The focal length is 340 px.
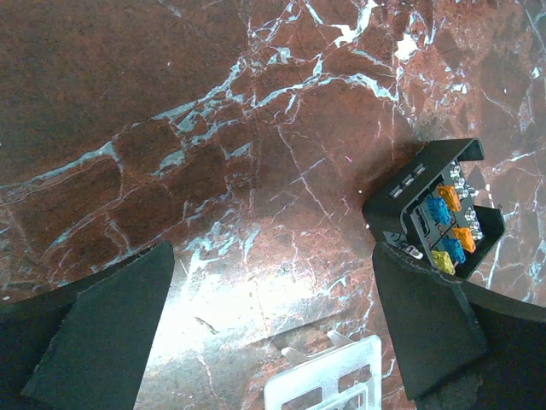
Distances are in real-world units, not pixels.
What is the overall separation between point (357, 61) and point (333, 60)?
0.063 ft

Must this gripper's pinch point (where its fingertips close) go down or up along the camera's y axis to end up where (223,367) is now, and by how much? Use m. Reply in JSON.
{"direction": "down", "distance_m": 0.073}

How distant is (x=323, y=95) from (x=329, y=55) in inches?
0.92

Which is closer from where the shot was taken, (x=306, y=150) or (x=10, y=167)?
(x=10, y=167)

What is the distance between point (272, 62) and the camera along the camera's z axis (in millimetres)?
178

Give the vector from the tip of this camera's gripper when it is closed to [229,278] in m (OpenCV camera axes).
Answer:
(-0.018, 0.022, 0.032)

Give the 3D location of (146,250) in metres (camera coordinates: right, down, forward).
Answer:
(-0.050, 0.018, 0.131)

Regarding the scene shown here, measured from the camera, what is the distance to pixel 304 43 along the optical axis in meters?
0.18

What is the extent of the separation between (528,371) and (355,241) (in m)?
0.16

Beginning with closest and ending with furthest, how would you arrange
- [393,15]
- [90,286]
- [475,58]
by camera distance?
1. [90,286]
2. [393,15]
3. [475,58]

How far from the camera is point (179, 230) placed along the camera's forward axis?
165mm

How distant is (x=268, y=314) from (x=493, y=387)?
0.14 meters

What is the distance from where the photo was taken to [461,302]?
0.08 metres

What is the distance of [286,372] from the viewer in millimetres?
180

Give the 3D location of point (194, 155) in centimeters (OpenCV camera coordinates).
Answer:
(-3.9, -2.5, 16.4)

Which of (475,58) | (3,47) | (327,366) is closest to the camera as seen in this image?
(3,47)

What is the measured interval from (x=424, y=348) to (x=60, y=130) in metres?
0.16

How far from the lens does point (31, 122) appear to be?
0.13m

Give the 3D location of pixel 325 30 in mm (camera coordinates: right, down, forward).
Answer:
(29, -101, 191)

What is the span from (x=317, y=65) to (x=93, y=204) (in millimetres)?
139

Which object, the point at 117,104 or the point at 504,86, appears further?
the point at 504,86

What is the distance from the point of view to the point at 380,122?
8.62 inches

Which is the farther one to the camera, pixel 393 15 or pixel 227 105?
pixel 393 15

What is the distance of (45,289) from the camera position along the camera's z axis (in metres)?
0.14

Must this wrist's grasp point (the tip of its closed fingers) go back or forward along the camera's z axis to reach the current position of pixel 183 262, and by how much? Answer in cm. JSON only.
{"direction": "forward", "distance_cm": 1.9}

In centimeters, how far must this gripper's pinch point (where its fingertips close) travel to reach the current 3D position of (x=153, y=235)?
5.2

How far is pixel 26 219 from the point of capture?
135mm
